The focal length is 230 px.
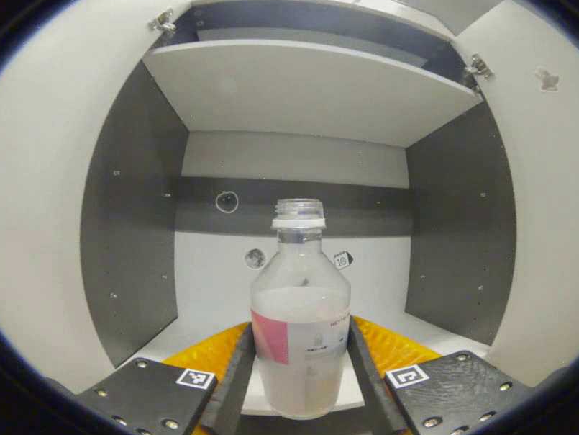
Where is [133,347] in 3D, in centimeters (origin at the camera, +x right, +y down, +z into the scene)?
(-20.3, 19.6, 20.1)

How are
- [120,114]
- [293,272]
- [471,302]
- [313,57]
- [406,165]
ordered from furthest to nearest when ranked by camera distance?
[406,165] → [471,302] → [313,57] → [120,114] → [293,272]

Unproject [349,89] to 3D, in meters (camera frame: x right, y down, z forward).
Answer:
(0.086, -0.208, 0.277)

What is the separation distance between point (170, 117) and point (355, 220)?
416 millimetres

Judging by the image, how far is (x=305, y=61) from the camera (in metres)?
0.221

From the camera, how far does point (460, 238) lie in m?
0.310

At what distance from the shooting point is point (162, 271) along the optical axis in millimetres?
346

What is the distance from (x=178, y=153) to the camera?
38.9 centimetres

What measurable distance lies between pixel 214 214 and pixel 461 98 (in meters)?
0.495

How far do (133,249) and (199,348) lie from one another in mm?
214

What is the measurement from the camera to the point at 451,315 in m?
0.299

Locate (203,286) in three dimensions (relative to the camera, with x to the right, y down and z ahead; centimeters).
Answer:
(-16.6, 15.5, 40.9)

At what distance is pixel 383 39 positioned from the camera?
0.274m

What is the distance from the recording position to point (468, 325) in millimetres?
248

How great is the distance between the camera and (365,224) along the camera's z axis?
456mm

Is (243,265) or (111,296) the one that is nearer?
(111,296)

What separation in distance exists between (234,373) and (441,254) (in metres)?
0.412

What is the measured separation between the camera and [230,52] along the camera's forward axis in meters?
0.201

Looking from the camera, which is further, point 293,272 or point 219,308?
point 219,308

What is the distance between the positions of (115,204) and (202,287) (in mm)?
268

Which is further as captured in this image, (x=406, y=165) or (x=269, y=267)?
(x=406, y=165)

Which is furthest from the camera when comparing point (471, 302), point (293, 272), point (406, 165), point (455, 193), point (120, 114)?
point (406, 165)

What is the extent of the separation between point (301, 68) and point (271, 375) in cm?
35.9
